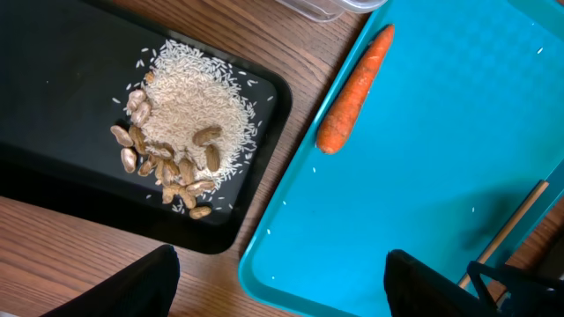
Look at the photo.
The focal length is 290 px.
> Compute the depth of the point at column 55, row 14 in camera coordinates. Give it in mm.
238 millimeters.
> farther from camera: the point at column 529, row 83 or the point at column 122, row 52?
The point at column 529, row 83.
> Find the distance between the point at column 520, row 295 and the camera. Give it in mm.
263 millimeters.
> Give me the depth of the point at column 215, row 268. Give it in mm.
336 millimeters.
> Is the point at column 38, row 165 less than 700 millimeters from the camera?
Yes.
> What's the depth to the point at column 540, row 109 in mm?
303 millimeters.
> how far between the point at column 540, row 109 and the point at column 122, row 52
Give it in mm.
423 millimeters.
